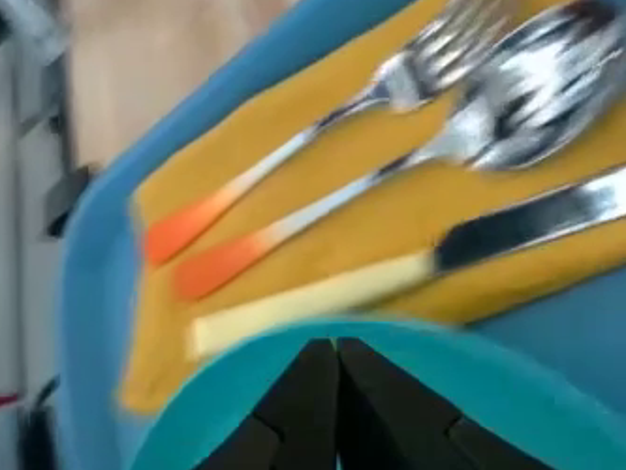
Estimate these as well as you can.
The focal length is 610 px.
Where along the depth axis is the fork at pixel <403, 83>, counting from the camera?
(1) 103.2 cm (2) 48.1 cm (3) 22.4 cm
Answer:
(3)
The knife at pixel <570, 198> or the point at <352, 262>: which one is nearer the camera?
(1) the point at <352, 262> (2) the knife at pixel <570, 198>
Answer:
(2)
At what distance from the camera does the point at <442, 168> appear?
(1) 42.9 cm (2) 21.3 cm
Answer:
(2)
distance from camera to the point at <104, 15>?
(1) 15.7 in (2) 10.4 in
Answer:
(1)
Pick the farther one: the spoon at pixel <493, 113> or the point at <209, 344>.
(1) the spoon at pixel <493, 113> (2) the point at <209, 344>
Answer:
(2)
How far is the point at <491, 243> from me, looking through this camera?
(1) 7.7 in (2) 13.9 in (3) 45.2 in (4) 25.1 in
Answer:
(1)
